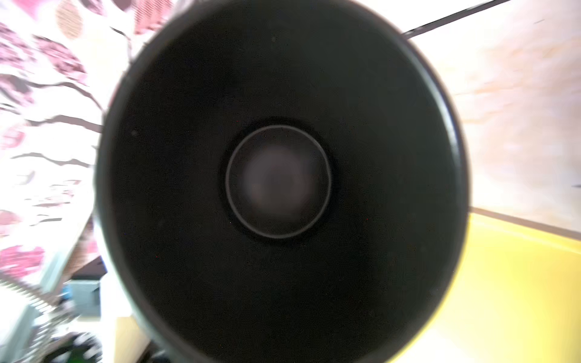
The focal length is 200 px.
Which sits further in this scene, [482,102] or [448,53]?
[448,53]

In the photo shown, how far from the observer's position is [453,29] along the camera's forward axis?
15.63 inches

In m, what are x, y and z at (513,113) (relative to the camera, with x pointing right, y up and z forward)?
(0.318, 0.075, 0.279)

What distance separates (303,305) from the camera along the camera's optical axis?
7.1 cm

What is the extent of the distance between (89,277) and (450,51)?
0.582 meters

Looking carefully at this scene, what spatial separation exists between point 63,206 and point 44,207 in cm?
2.9

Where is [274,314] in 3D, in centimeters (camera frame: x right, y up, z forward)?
(-0.3, -4.6, 7.1)

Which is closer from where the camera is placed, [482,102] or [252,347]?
[252,347]

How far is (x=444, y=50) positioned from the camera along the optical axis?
39.5cm

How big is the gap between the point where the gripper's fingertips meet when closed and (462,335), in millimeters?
283

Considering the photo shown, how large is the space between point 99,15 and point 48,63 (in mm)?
139

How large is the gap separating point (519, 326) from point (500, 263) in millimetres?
57

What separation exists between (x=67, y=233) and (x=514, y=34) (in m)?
0.941

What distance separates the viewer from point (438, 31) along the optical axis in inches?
16.65

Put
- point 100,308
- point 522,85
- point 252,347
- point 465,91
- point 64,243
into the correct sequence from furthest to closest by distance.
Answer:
point 64,243 → point 465,91 → point 522,85 → point 100,308 → point 252,347

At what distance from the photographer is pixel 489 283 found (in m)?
0.235

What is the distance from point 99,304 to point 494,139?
0.461 m

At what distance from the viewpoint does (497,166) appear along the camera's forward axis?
0.270m

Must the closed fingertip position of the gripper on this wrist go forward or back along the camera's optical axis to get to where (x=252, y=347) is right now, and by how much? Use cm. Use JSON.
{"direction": "back", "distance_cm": 4.0}

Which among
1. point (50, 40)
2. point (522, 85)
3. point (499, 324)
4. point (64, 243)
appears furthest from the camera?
point (64, 243)

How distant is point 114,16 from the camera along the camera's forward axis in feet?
1.481

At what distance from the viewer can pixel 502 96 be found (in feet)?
0.969

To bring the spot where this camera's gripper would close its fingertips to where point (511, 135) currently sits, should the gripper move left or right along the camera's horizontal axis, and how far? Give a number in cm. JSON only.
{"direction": "right", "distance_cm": 30.8}

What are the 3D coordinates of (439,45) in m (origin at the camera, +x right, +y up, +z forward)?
(0.317, 0.238, 0.408)

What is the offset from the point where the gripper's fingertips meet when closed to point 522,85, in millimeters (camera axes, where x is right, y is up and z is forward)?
(337, 164, 188)

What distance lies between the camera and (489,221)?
252mm

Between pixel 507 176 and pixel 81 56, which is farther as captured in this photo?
pixel 81 56
